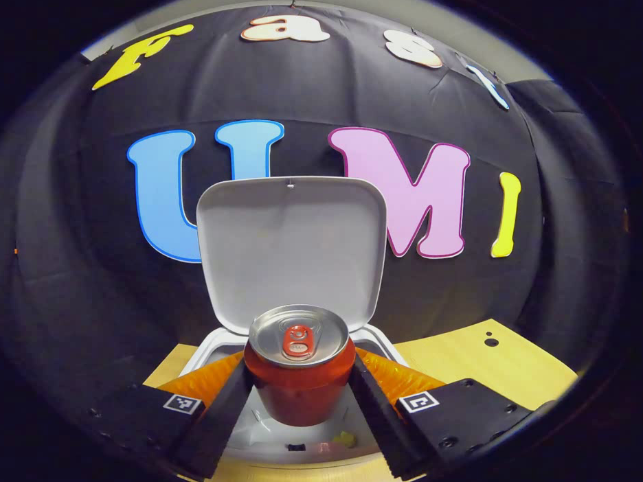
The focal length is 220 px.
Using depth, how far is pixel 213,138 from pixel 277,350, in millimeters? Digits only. 420
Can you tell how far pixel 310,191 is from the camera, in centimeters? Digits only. 20.3
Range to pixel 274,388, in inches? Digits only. 3.5
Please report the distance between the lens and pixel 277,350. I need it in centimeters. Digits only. 9.5
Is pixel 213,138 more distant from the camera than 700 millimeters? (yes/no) no
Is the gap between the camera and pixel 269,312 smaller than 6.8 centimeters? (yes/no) no
